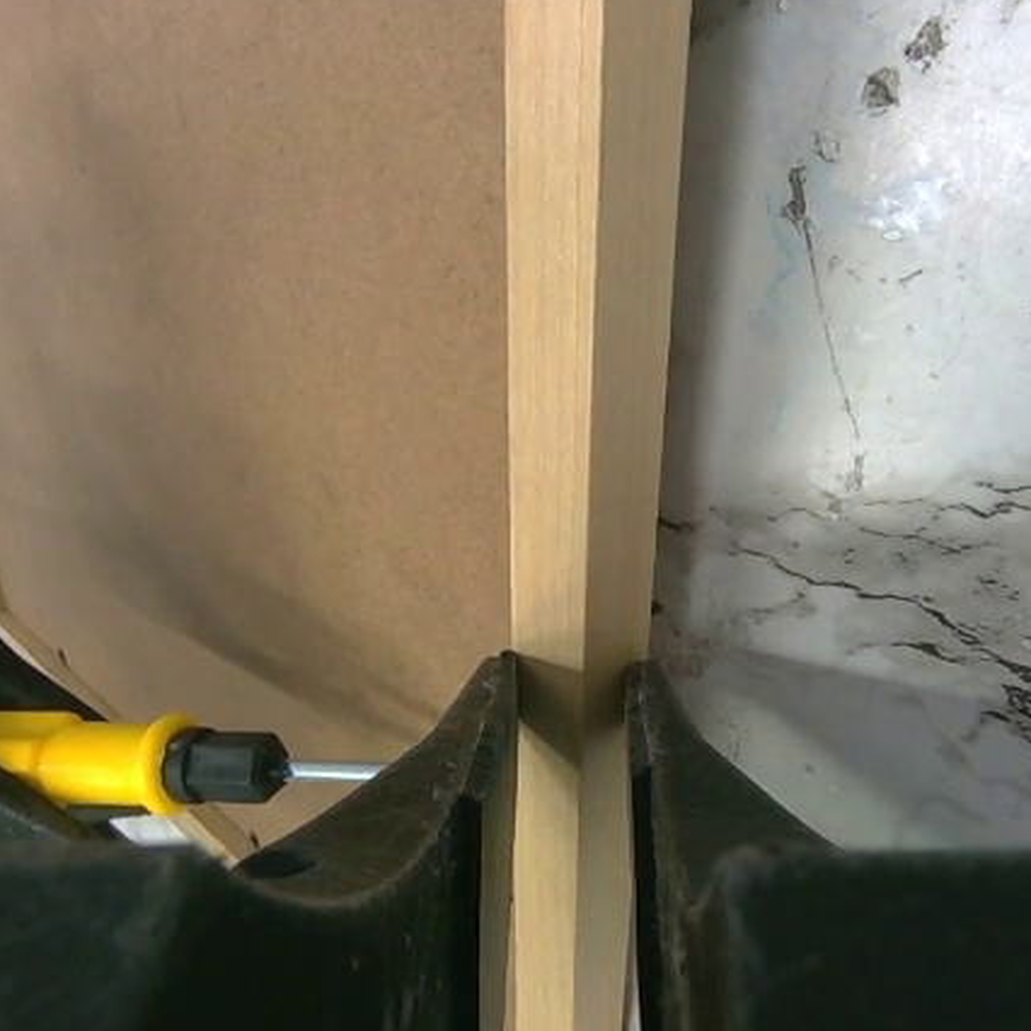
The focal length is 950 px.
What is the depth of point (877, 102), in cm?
11.6
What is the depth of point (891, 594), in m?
0.131
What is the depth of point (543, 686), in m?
0.144
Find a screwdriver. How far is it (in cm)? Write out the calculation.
Position in the image: (163, 765)
Edge pixels: (147, 806), (149, 724)
Apparent size = √((149 − 147)² + (806 − 724)²) = 82 px
True size ≈ 1.5 cm
Depth = focal length × true size ÷ apparent size = 950 × 1.5 ÷ 82 = 17.4 cm
